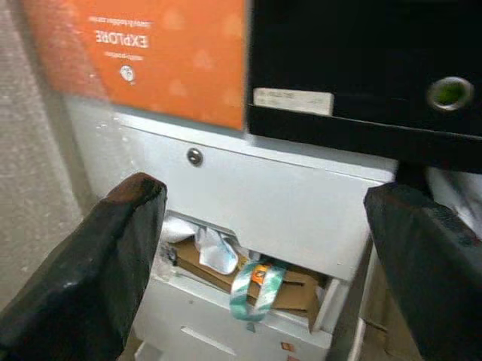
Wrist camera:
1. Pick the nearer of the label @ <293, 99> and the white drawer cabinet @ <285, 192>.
the label
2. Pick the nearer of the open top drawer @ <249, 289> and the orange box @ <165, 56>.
the orange box
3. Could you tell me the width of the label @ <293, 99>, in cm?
1.8 centimeters
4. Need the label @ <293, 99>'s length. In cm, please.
7.1 centimeters
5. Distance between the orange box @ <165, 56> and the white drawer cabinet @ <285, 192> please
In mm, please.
187 millimeters
